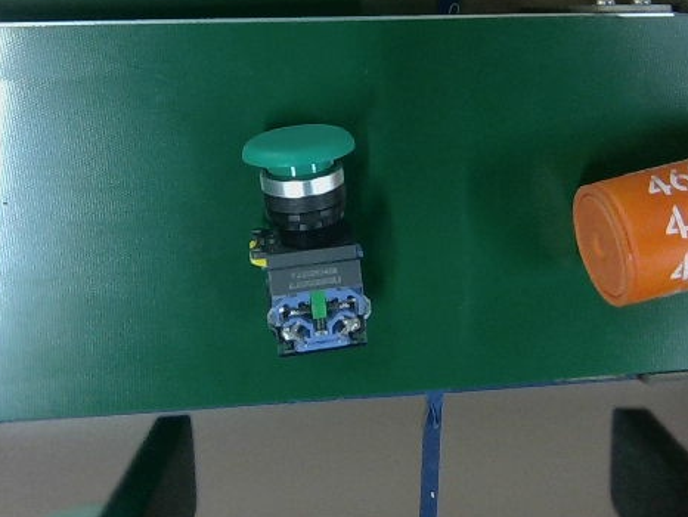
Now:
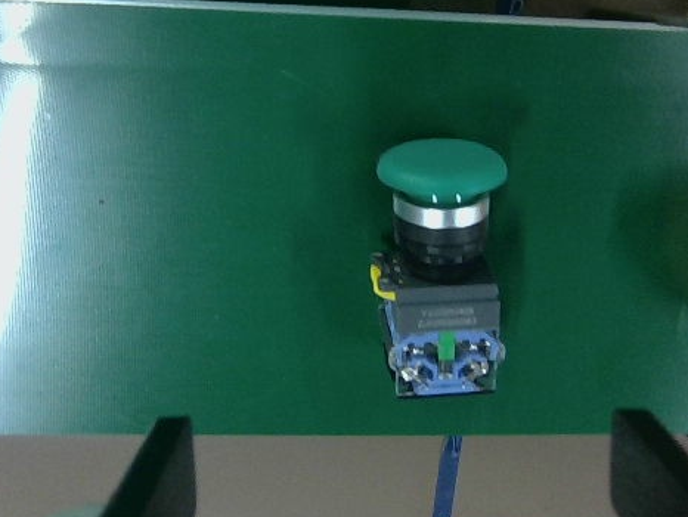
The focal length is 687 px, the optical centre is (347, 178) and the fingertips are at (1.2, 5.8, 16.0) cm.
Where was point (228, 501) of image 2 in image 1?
[218, 484]
